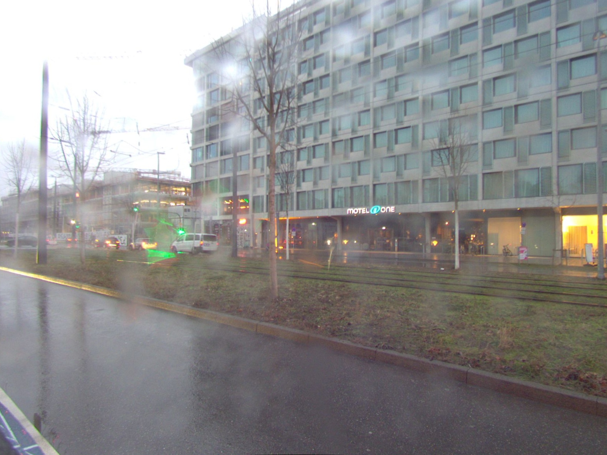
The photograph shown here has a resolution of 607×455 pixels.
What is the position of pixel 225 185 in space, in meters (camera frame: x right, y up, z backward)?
(-12.92, 6.77, -63.09)

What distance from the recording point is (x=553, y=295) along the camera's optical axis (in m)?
8.28

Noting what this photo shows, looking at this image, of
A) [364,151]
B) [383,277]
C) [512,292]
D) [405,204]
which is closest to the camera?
[512,292]

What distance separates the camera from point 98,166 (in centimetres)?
1454

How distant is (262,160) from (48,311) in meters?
48.3

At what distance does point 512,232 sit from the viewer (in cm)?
2778

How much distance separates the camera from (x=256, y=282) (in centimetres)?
1089

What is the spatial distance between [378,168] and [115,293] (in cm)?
3645

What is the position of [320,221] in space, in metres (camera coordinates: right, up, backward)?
(2.23, 0.81, -49.94)

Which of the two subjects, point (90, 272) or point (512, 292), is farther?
point (90, 272)

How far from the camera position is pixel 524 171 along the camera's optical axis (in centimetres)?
2712

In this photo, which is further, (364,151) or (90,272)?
(364,151)

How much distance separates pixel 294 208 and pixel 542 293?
4171cm

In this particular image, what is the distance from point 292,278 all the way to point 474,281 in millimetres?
5361

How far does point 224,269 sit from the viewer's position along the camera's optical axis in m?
15.0

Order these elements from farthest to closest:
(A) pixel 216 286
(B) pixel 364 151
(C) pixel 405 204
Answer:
(B) pixel 364 151 > (C) pixel 405 204 > (A) pixel 216 286

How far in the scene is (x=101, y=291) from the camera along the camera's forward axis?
365 inches

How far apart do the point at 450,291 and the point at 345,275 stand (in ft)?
14.8

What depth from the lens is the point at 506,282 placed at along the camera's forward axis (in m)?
10.8

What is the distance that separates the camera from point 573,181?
30.8 metres

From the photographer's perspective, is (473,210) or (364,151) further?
(364,151)

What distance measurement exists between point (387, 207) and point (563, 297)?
33.4 m

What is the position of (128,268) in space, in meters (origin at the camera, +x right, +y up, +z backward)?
(-7.36, -1.67, -15.84)
